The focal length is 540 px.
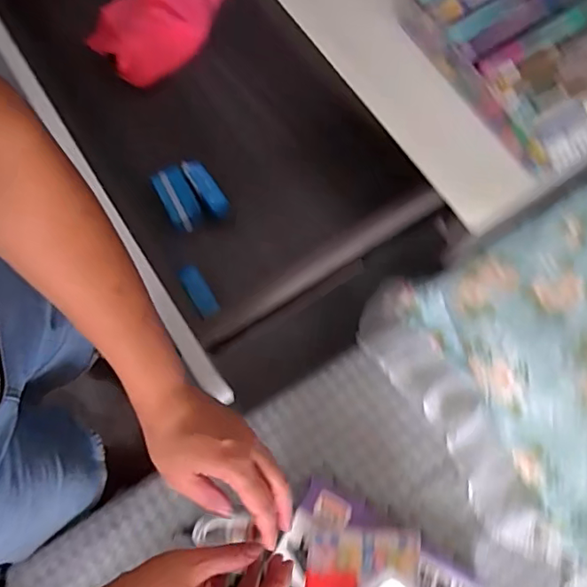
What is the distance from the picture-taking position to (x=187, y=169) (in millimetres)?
689

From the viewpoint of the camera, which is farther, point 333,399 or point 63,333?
point 333,399

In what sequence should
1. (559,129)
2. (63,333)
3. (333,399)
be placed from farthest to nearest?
(333,399) → (63,333) → (559,129)

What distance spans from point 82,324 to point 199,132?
0.467 metres

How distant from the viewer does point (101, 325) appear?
410 mm

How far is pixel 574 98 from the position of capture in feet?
1.764

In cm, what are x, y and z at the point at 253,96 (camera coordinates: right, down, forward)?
(-5.7, -27.8, 76.8)

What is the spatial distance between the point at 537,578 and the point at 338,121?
667mm

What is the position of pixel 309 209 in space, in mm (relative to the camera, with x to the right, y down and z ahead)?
(24, -125, 810)

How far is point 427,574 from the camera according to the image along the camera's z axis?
0.662 m

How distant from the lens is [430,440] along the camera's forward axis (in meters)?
0.755

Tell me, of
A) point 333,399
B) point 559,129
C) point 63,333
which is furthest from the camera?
point 333,399

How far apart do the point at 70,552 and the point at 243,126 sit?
0.624 metres

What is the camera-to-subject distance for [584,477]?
672mm

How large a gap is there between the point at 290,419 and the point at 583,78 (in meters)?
0.543

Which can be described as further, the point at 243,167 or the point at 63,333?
the point at 243,167

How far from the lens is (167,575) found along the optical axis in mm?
425

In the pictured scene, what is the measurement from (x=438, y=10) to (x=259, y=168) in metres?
0.327

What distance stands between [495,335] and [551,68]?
33.6cm

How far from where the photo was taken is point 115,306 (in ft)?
1.355

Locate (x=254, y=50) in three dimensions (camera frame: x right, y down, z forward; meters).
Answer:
(-0.054, -0.333, 0.746)

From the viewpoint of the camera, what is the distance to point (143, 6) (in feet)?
2.464

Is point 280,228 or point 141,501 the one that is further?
point 280,228
